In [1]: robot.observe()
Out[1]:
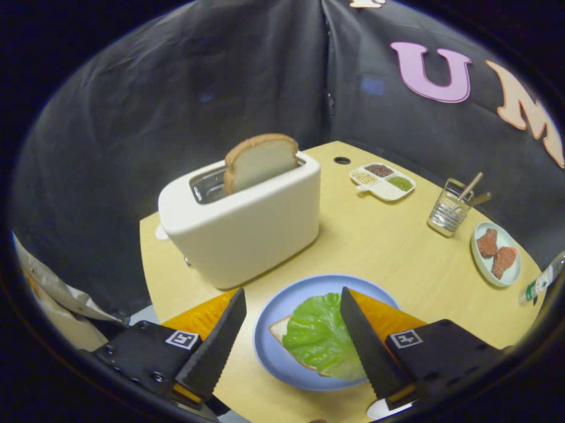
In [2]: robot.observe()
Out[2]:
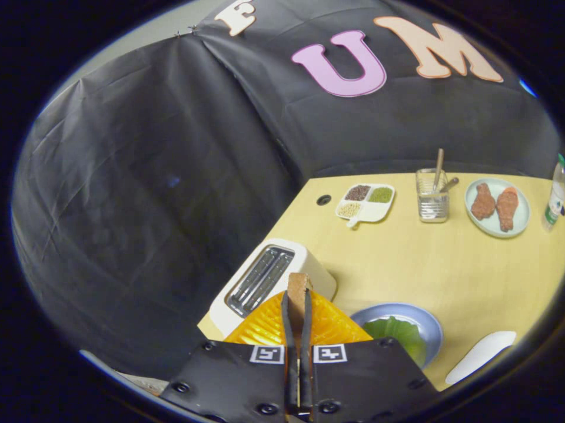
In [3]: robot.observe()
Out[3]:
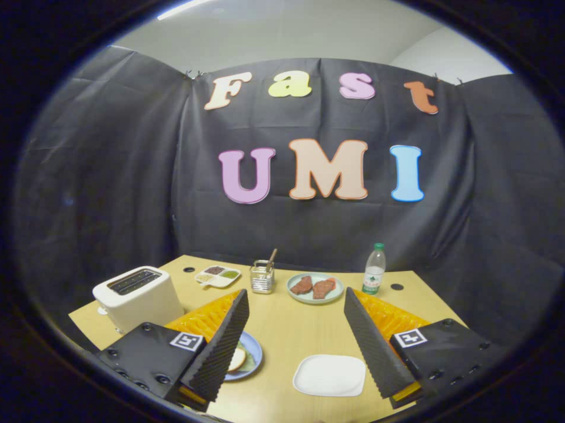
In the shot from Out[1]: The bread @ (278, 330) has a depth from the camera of 20 centimeters.
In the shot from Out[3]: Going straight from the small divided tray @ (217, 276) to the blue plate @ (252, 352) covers 44 centimeters.
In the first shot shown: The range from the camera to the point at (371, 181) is 46 centimeters.
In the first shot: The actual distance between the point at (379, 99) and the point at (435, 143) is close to 30 centimeters.
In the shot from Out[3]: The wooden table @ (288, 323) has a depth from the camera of 45 centimeters.
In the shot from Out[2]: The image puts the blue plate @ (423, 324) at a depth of 20 centimeters.
